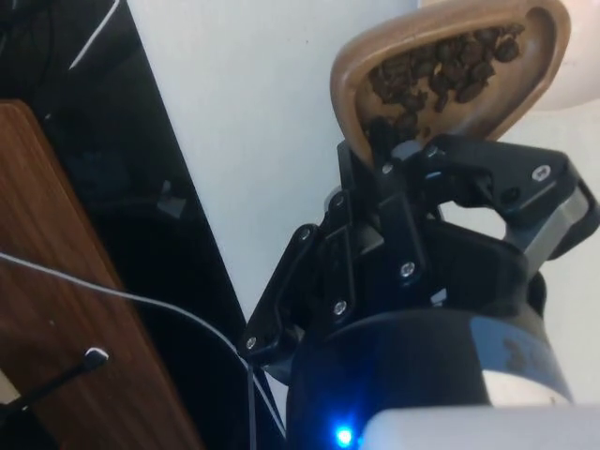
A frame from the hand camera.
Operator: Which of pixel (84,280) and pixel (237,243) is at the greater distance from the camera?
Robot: Pixel (84,280).
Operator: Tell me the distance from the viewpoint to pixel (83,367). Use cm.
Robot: 84.1 cm.
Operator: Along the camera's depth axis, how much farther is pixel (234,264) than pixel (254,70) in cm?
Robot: 15.0 cm.
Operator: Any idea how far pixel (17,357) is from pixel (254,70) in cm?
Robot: 79.1 cm.
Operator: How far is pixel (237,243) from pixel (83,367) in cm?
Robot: 43.9 cm.
